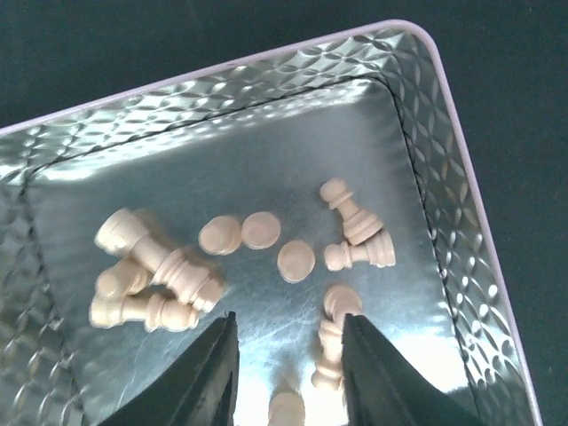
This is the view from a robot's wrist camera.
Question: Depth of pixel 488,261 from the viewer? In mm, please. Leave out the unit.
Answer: 112

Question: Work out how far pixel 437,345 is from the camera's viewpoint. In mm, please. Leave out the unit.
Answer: 153

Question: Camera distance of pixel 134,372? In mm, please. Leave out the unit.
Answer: 157

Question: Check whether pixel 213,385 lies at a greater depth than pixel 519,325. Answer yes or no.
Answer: No.

